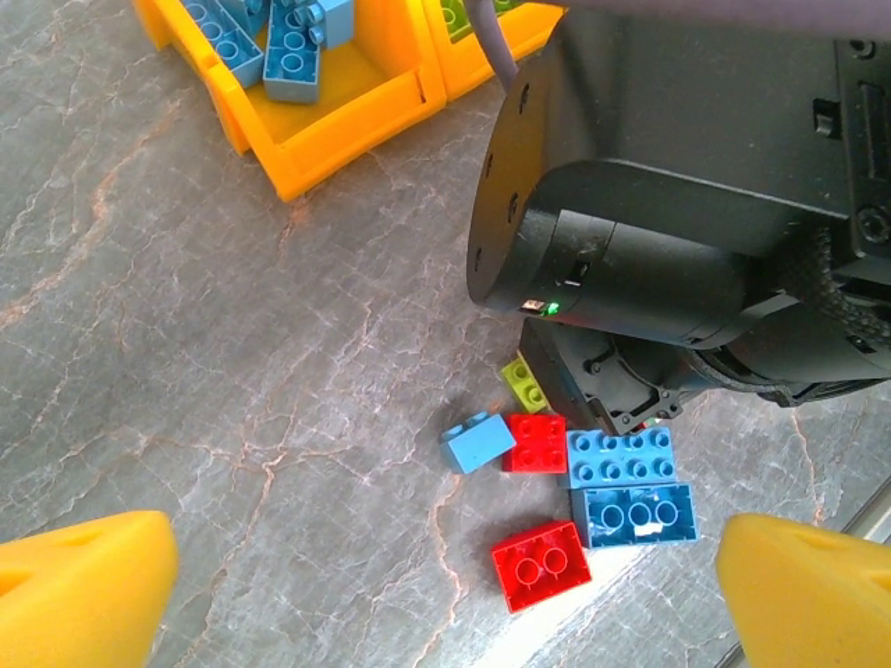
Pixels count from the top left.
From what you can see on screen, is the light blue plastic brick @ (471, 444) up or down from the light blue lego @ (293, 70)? Down
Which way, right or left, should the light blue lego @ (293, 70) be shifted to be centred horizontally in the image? Right
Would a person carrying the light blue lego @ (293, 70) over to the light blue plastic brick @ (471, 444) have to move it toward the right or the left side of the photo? Right
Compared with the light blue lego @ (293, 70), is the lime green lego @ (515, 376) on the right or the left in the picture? Right
